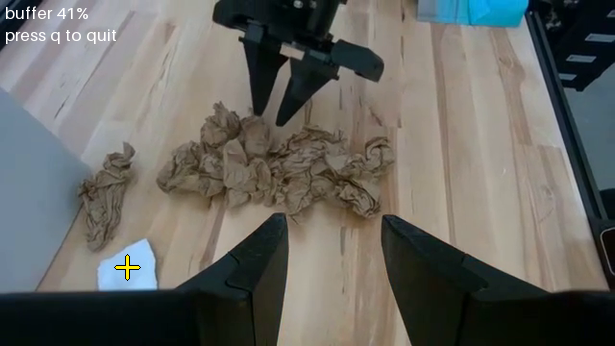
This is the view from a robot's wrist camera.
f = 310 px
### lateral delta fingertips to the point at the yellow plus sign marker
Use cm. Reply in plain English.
Measured left/right from the fingertips, the point at the yellow plus sign marker sits 17.5 centimetres left.

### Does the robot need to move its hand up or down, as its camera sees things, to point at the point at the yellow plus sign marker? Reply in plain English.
From the wrist cam's viewpoint, getting the tool on the point at the yellow plus sign marker means going down.

